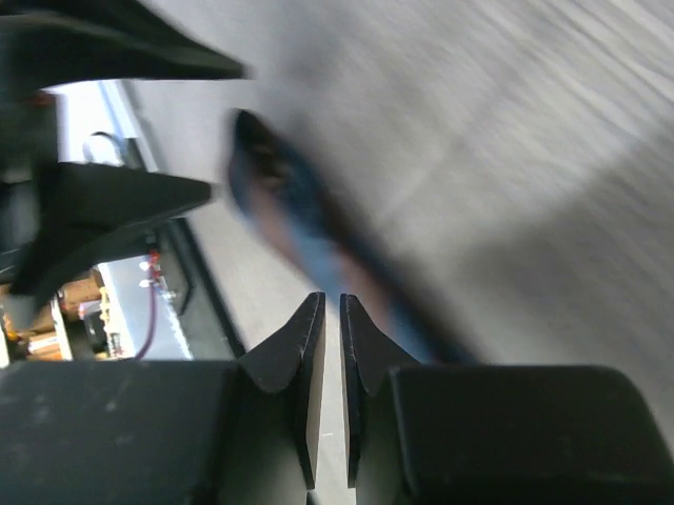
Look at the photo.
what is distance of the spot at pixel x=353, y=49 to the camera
0.159 m
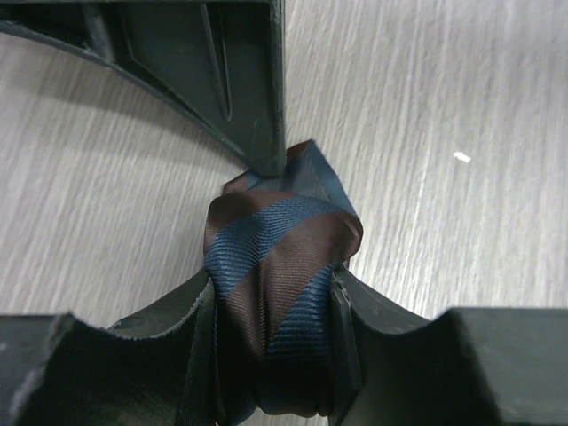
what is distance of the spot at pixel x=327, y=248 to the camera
0.108 m
